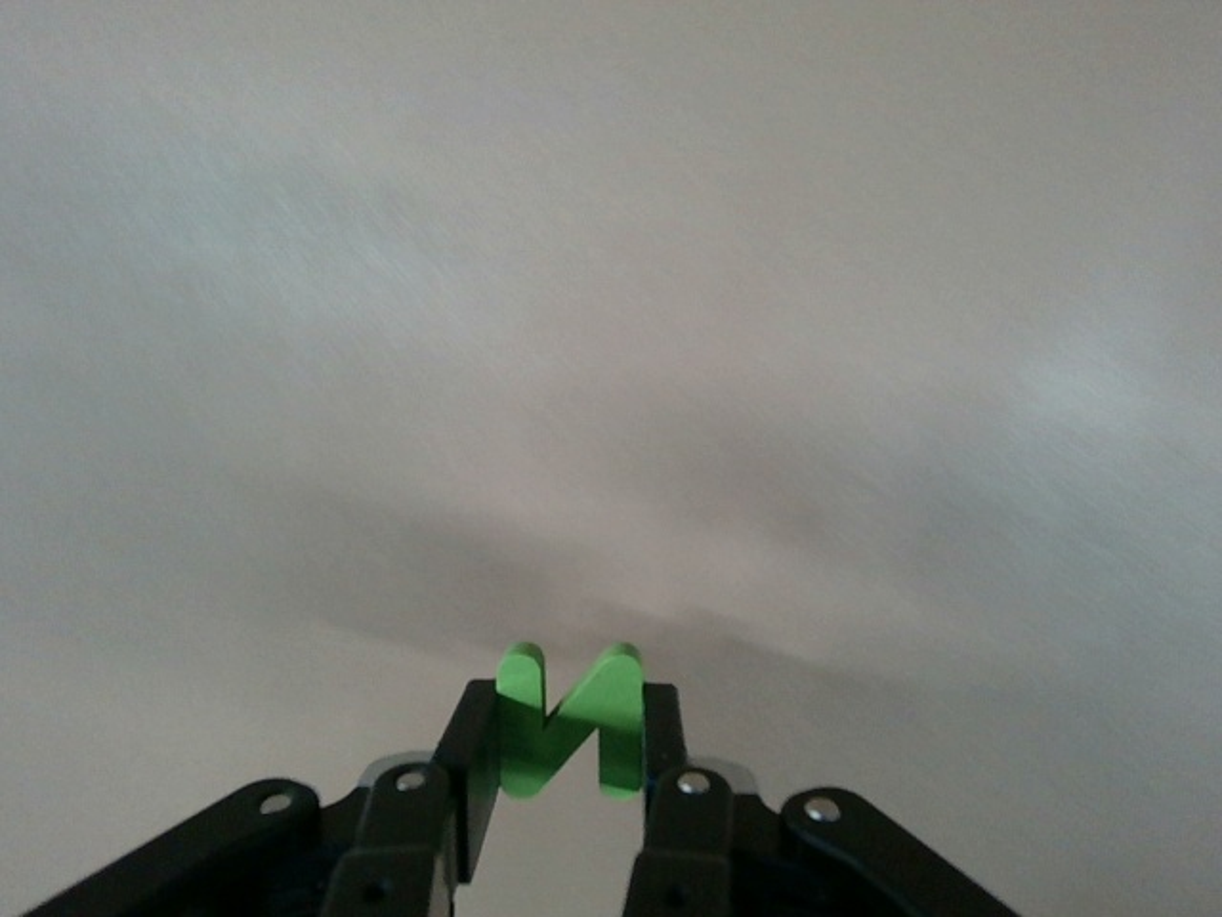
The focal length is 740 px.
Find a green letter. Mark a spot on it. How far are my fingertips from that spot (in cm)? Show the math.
Where the fingertips would meet: at (570, 746), depth: about 16.4 cm
Green letter: at (568, 723), depth: about 14.7 cm
Forward = object depth - fingertip depth = 14.7 - 16.4 = -1.7 cm
Right of the fingertips: about 0.1 cm
Down from the fingertips: about -1.1 cm
Total distance = sqrt(forward^2 + right^2 + down^2) = sqrt((-1.7)^2 + 0.1^2 + (-1.1)^2) = 2.0 cm
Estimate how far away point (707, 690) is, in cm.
20.4
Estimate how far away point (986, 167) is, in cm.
18.3
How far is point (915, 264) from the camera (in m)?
0.187
